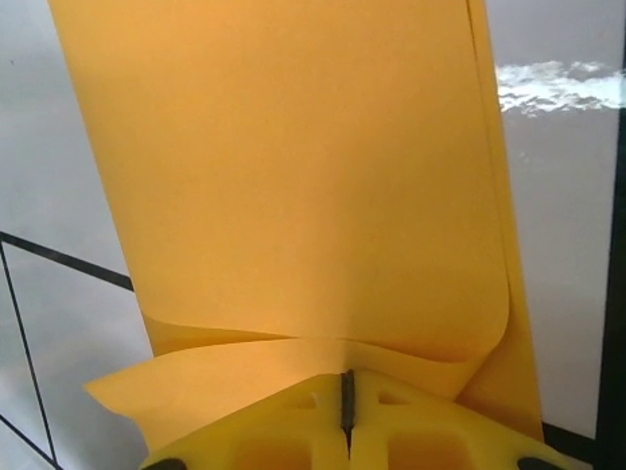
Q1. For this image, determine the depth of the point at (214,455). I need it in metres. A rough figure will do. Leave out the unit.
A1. 0.07

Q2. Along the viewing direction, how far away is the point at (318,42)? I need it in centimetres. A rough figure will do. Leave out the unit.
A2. 8

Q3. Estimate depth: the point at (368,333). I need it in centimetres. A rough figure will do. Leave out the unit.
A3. 9

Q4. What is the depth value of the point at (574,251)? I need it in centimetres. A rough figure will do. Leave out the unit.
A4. 6

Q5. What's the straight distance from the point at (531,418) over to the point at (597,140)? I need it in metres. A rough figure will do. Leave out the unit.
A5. 0.04

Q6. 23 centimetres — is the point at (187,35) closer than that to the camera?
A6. Yes

